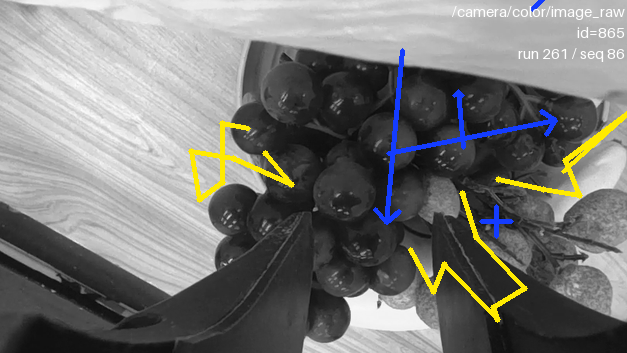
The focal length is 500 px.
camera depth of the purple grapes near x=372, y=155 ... 16.5 centimetres
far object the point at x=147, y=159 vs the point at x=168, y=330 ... the point at x=147, y=159
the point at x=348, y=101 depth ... 16.9 centimetres
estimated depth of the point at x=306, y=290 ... 13.0 centimetres
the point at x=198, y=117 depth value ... 29.8 centimetres
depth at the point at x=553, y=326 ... 6.2 centimetres
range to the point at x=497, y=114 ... 17.8 centimetres
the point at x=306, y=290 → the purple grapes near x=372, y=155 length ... 5.4 centimetres
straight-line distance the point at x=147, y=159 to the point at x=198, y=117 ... 4.1 centimetres
